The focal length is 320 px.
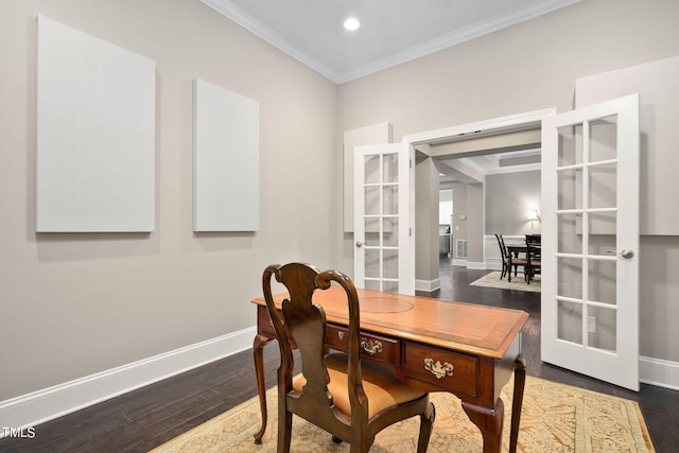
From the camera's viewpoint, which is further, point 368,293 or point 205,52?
point 205,52

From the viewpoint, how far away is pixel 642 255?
2.44m

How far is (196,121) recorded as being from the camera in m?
2.63

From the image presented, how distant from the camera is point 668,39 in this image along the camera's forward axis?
7.72 ft

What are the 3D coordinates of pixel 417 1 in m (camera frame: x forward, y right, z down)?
(2.83, 0.68, -1.98)

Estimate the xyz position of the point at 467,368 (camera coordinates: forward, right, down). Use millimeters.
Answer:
(1048, 416, 463)

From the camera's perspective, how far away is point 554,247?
8.74 ft

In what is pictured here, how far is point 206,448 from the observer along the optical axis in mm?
1626

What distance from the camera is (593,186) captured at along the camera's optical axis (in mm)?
2531

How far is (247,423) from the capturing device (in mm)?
1838

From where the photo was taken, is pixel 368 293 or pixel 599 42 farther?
pixel 599 42

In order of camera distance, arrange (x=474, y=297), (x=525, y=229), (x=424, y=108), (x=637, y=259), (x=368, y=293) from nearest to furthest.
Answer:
1. (x=368, y=293)
2. (x=637, y=259)
3. (x=424, y=108)
4. (x=474, y=297)
5. (x=525, y=229)

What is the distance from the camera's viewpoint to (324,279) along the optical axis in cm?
104

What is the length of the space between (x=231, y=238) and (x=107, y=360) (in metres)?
1.26

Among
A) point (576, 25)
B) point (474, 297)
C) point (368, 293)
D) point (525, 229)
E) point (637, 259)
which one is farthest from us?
point (525, 229)

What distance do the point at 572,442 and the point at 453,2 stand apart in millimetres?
3319

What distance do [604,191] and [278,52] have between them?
3261mm

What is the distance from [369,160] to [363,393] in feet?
10.00

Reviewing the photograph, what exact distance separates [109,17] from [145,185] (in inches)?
45.2

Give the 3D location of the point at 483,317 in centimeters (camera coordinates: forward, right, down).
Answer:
(137, 61, 39)

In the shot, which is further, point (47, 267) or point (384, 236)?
point (384, 236)

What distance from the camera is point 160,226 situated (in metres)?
2.46

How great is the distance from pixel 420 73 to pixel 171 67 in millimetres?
2497
